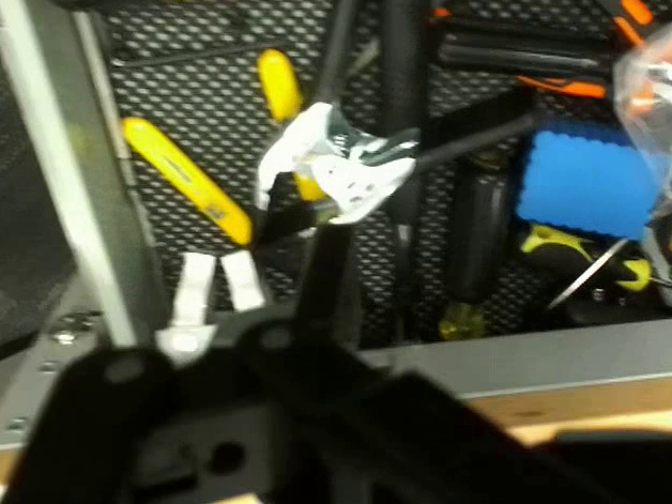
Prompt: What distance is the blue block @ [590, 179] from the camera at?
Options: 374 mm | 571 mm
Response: 374 mm

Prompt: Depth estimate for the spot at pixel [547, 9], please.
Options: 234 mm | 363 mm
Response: 363 mm

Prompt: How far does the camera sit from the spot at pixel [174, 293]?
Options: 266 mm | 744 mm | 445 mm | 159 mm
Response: 445 mm

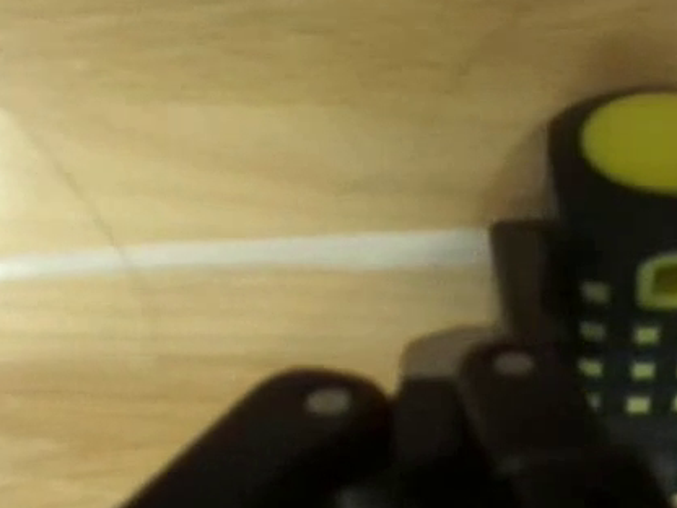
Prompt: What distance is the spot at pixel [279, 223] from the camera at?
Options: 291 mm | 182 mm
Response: 182 mm

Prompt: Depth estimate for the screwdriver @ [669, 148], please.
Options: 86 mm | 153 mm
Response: 153 mm

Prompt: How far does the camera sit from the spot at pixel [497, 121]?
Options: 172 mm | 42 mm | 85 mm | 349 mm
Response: 172 mm

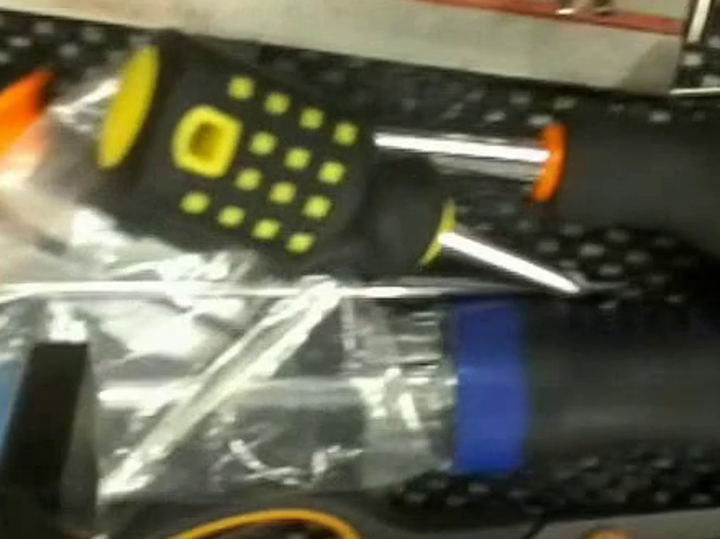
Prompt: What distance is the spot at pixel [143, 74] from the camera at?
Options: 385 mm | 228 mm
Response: 228 mm

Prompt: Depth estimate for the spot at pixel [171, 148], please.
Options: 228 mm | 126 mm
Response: 228 mm

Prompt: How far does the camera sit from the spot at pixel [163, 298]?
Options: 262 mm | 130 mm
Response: 262 mm

